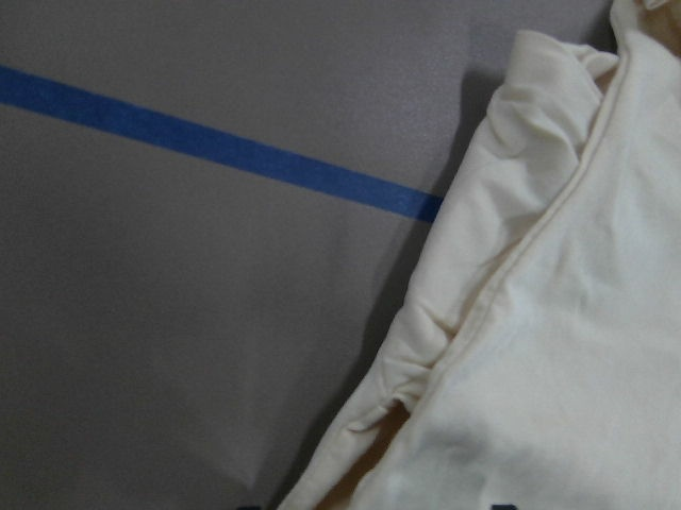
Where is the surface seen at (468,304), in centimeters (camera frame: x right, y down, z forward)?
(4.1, 1.5, 15.8)

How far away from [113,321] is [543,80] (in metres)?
0.157

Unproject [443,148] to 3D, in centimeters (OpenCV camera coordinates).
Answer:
(3.6, -3.9, 17.5)

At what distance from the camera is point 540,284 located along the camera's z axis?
165mm

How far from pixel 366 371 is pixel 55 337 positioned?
0.296 feet

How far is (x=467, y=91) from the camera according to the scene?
181 millimetres

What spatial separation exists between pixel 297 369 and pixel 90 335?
0.193ft

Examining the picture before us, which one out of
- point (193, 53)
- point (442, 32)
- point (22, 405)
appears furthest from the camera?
point (442, 32)

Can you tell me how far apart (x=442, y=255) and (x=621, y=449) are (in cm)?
9.5

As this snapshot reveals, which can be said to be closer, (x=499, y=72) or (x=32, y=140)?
(x=32, y=140)

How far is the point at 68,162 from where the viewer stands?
0.136 meters

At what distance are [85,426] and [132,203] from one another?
6.2 cm

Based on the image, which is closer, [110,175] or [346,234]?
[110,175]

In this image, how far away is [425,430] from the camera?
0.464 ft

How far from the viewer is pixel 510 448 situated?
5.98 inches

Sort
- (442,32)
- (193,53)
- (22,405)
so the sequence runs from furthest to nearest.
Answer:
(442,32), (193,53), (22,405)

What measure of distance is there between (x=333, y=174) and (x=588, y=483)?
131 mm

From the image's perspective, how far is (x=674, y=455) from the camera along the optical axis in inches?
7.13

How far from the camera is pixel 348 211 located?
16.1cm

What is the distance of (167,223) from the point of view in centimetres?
14.3

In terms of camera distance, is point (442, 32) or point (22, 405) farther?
point (442, 32)

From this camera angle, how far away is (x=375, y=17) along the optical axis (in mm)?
170

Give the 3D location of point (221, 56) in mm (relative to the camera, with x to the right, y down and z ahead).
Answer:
(-36, -62, 152)
